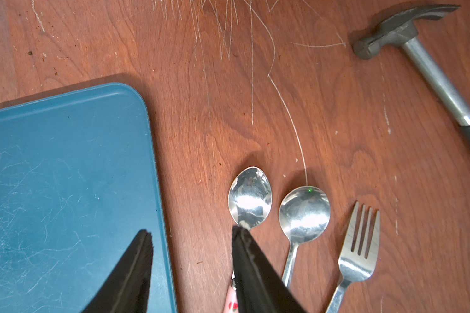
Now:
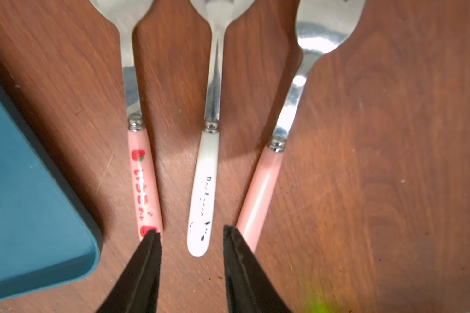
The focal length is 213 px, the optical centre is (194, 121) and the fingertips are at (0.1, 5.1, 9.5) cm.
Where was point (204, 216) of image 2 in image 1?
out of view
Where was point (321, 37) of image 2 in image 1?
[354, 266]
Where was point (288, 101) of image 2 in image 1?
[333, 300]
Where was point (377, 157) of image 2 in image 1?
out of view
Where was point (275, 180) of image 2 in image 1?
out of view
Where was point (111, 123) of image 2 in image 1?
[217, 276]
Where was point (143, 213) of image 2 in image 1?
out of view
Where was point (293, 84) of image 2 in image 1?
[337, 290]
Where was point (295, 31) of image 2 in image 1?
[338, 260]
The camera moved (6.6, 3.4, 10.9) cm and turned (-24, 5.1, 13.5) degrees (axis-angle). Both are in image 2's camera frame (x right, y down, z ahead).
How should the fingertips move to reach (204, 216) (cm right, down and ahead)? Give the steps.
Match in image 1: out of view, so can't triangulate
Depth ~ 12.0 cm
Right of the camera ~ 0.6 cm
Down from the camera ~ 5.0 cm
From the fingertips = (right, down, depth) - fingertips = (0.6, 5.0, 12.0) - (0.1, 5.1, 9.5) = (0.5, -0.1, 2.5) cm
Would the fingertips close on that exact spot? no
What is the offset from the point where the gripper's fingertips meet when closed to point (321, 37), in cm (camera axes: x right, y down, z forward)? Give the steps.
Match in image 1: (354, 266)
Lens distortion: small, but non-square pixels can throw off triangulation
Depth ~ 8.5 cm
Right of the camera ~ 5.1 cm
Down from the camera ~ -3.1 cm
From the fingertips = (right, down, depth) - fingertips = (5.1, -3.1, 8.5) - (0.1, 5.1, 9.5) = (5.0, -8.2, -1.0) cm
Would the fingertips close on that exact spot? no
